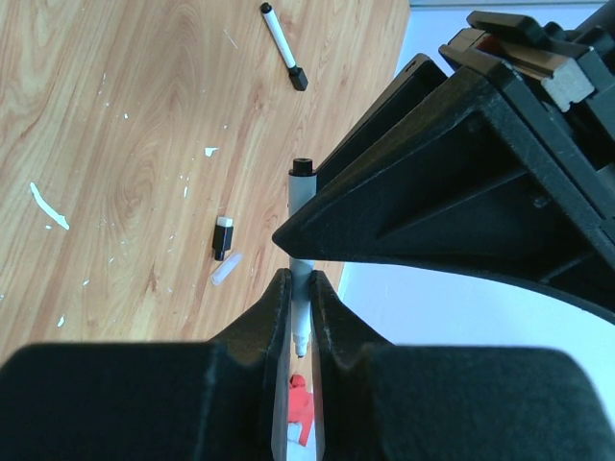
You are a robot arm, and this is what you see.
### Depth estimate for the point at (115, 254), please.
about 25.3 centimeters

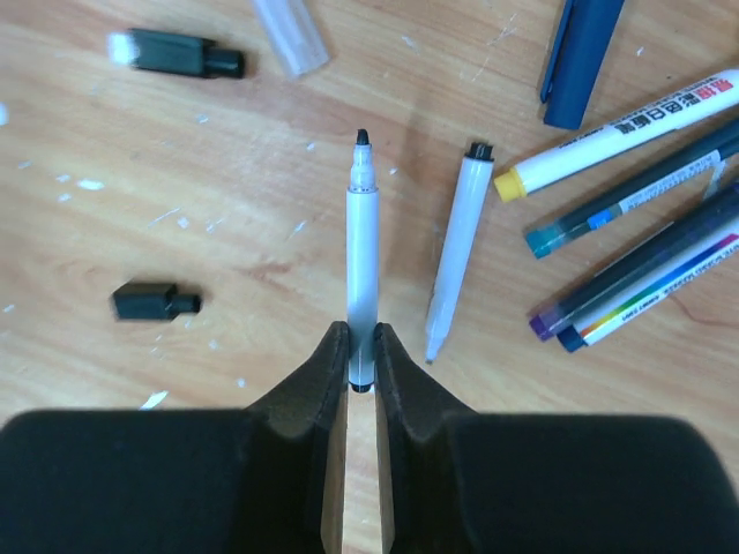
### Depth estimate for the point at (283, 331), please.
about 18.6 centimeters

